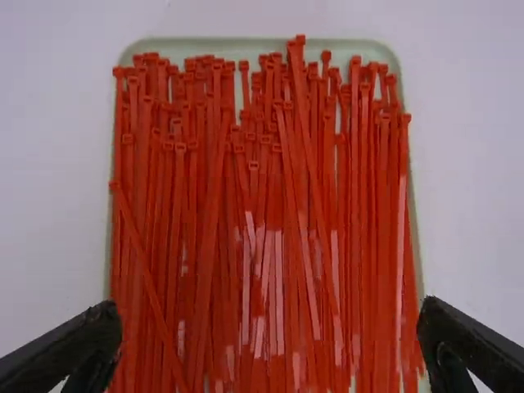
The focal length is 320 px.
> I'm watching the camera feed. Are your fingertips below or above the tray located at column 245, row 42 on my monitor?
The fingertips appear below the tray located at column 245, row 42 in the photo.
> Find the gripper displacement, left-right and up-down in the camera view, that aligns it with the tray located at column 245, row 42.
Before approaching the tray located at column 245, row 42, the arm must first move 2.3 centimetres to the left and 7.3 centimetres up.
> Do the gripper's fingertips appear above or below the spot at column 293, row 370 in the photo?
In the photo, the gripper's fingertips are above the spot at column 293, row 370.
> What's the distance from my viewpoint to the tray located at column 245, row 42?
The distance between the lens and the tray located at column 245, row 42 is 30.6 centimetres.
